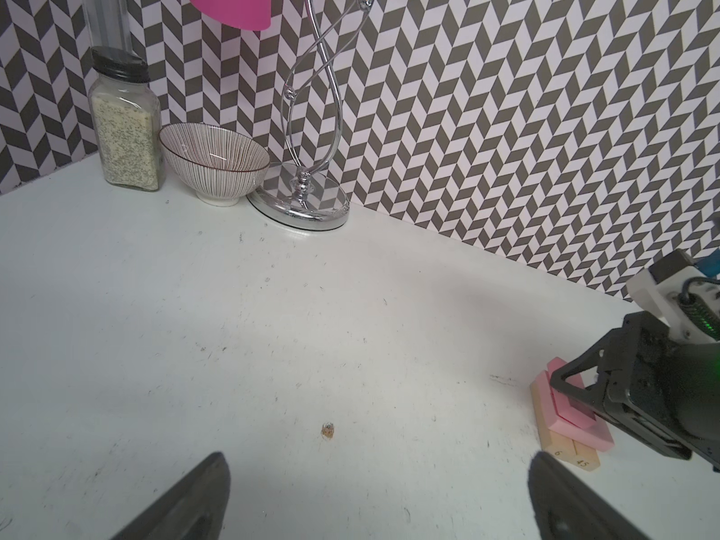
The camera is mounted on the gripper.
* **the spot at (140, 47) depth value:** 46 cm
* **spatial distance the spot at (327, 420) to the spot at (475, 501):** 12 cm
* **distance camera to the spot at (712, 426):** 17 cm
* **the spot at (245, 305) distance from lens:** 29 cm
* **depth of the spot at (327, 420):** 23 cm
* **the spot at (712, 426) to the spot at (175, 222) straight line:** 47 cm
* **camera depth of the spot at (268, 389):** 23 cm
